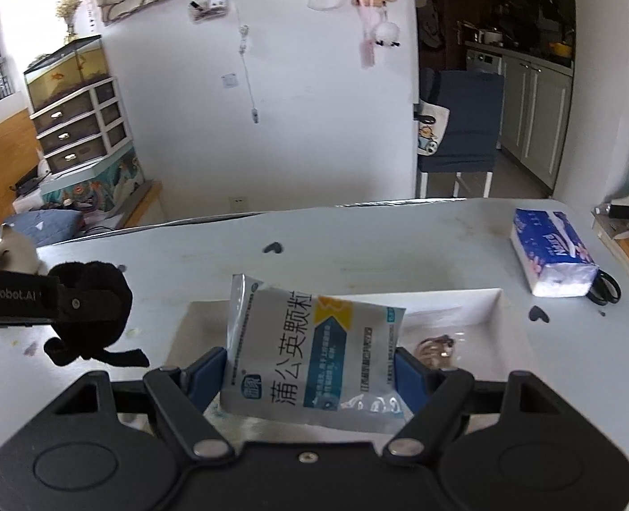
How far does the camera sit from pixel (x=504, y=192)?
1.85 m.
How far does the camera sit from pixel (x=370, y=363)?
0.13 m.
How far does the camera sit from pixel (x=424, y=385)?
0.10 m.
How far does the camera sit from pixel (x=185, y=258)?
0.46 m.
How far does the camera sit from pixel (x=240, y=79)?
1.07 m.
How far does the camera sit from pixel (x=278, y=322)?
0.13 m.
